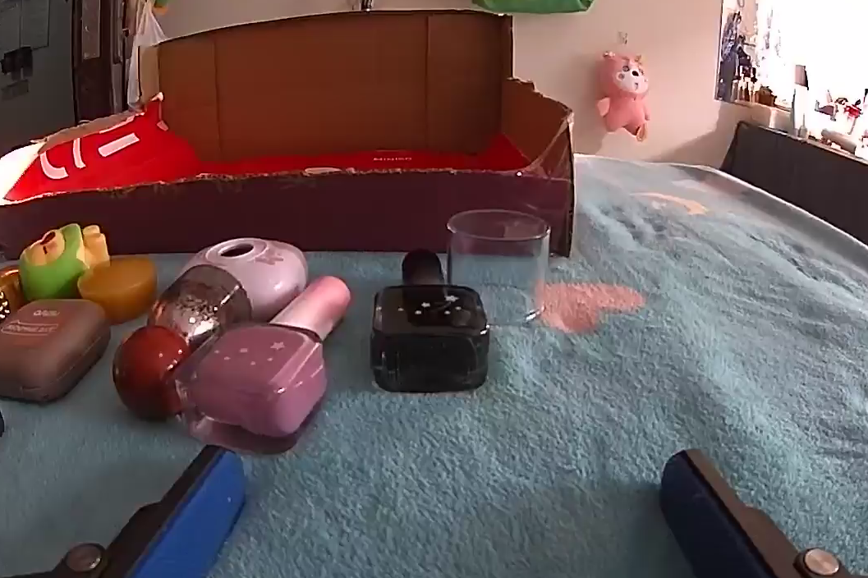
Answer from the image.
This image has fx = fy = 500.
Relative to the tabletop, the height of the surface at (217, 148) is 0.8 inches.
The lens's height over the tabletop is 3.4 inches.
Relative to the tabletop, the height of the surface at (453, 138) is 0.9 inches.
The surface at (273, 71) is 3.6 inches above the tabletop.
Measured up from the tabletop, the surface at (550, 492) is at 0.0 inches.
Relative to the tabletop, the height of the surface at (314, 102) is 2.3 inches.
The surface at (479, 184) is 1.4 inches above the tabletop.
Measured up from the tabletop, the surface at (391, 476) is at 0.0 inches.
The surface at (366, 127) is 1.2 inches above the tabletop.
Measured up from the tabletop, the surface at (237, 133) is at 1.3 inches.
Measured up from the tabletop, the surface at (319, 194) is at 1.3 inches.
